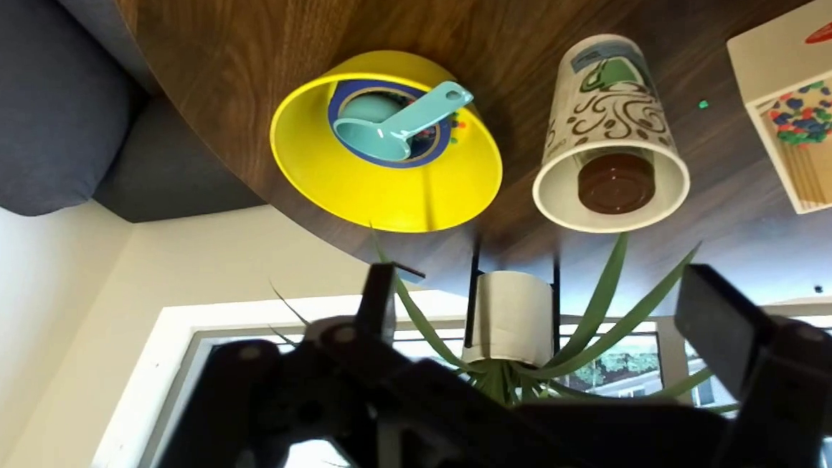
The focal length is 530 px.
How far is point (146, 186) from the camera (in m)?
1.407
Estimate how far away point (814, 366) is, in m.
0.098
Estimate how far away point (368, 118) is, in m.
0.375
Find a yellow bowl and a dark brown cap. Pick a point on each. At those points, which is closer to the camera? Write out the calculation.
Yellow bowl: at (418, 199), depth ≈ 46.9 cm
Dark brown cap: at (615, 174), depth ≈ 30.1 cm
Comparison: 30.1 < 46.9
Closer: dark brown cap
